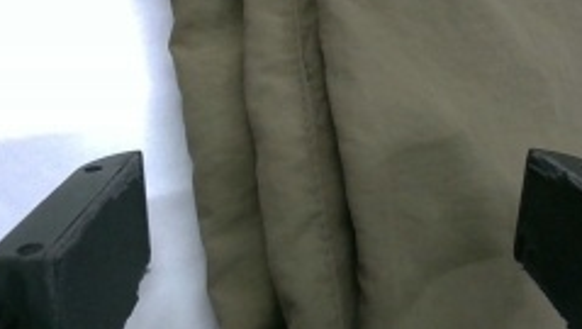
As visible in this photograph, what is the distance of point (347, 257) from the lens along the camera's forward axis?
0.294 ft

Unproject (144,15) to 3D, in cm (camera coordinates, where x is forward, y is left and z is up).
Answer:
(12.7, 3.6, 3.6)

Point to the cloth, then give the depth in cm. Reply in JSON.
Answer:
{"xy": [288, 254], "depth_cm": 9.5}

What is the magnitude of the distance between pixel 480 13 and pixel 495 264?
51 mm

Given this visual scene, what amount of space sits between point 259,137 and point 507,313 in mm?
56

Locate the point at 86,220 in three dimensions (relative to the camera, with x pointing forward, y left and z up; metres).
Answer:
(0.071, 0.027, -0.007)

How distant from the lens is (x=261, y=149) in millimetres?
102

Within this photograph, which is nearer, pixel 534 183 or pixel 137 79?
pixel 534 183

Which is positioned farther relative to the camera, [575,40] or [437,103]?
[575,40]

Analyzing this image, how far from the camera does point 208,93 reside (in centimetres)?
11.8

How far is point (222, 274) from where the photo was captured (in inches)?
4.41

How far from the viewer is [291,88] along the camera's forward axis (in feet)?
0.340

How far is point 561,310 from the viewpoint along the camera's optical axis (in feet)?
0.273

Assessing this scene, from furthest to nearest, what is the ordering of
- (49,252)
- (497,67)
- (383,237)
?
(497,67) > (383,237) > (49,252)

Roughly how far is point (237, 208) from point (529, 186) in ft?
0.190

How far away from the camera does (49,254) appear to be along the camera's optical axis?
6.2cm

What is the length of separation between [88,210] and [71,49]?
0.201 feet

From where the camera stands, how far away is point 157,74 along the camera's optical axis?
124mm
